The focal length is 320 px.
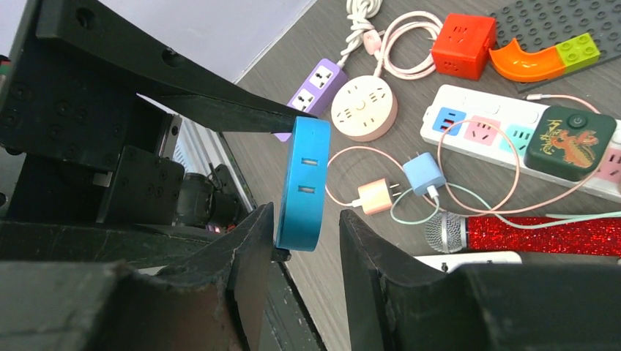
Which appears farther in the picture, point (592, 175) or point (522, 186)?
point (522, 186)

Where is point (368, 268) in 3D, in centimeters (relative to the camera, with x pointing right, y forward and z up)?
(1.3, 7.5, -2.2)

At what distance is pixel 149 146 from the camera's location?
7.26 inches

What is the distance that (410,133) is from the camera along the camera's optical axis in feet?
1.544

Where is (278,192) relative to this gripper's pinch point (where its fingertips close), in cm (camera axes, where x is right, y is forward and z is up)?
(-5.7, 41.9, -1.2)

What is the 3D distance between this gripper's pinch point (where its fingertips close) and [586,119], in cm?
30.4

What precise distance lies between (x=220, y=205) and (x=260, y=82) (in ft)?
0.884

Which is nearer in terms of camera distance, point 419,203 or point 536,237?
point 536,237

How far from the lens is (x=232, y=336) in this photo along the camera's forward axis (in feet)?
0.245

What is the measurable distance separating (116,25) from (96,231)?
0.266 ft

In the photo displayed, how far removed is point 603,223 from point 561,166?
0.080 m

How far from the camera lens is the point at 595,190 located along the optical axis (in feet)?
1.075

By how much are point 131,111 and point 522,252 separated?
1.345 feet

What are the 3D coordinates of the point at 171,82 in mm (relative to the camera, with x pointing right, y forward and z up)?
(-62, 139, 41)

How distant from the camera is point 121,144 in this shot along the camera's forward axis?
0.150m

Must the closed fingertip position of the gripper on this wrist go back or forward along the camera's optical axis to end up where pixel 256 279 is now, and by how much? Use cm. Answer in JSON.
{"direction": "back", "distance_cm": 4.5}

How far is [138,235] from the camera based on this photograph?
5.23 inches

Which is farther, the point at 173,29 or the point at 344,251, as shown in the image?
the point at 173,29

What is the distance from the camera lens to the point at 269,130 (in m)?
0.175

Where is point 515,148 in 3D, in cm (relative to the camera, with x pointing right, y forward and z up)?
(23.9, 37.0, 3.3)

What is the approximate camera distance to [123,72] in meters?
0.130

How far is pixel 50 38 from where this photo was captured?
0.109 meters

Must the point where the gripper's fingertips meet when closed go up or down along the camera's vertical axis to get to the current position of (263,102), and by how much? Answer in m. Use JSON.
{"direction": "up", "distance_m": 0.054}

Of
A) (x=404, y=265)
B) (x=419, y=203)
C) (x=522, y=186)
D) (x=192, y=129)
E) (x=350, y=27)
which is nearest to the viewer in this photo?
(x=404, y=265)

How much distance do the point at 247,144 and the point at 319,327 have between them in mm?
360

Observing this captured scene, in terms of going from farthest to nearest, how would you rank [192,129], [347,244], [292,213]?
[192,129] > [292,213] > [347,244]

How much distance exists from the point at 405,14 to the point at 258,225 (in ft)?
1.655
